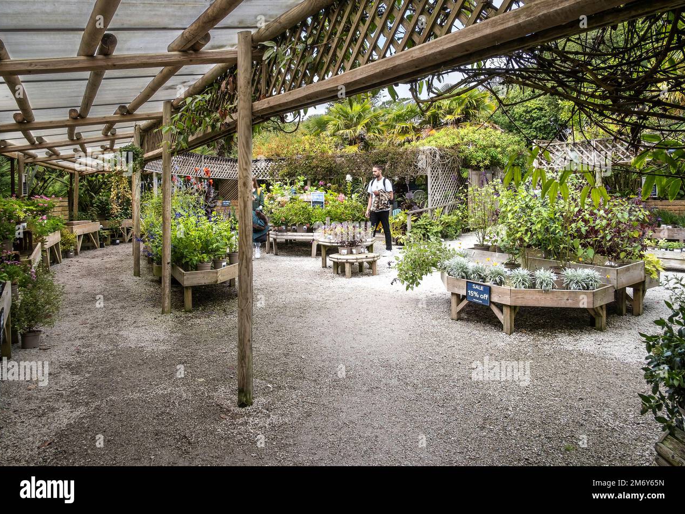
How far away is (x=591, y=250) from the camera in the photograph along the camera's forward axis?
5.52 m

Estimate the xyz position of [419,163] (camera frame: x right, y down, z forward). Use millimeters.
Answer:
(2437, -2972, 14376)

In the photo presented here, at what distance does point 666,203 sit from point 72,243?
55.1 ft

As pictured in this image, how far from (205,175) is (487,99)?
1202 cm

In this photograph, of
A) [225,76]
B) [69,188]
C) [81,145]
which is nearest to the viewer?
[225,76]

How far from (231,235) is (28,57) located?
12.0 feet

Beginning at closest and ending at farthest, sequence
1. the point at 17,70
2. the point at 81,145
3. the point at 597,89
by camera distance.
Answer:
the point at 597,89 → the point at 17,70 → the point at 81,145

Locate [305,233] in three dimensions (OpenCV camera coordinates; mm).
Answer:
(-960, -619, 11750)

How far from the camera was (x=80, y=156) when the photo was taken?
10.9 metres

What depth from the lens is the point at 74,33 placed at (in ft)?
10.0

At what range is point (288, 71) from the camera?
3.36 meters

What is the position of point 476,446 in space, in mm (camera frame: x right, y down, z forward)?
(828, 1172, 2807)

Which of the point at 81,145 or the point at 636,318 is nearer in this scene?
the point at 636,318

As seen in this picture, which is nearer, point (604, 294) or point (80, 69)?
point (80, 69)

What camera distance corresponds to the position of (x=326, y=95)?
3010 millimetres

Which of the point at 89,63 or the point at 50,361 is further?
the point at 50,361

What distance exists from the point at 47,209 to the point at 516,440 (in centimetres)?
961

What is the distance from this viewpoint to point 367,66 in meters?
2.55

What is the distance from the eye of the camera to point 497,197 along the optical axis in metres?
6.83

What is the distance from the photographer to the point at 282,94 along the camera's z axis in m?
3.26

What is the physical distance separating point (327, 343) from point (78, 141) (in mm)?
6470

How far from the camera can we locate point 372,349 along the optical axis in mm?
4676

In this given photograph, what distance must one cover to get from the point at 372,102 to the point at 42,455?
22.3 m
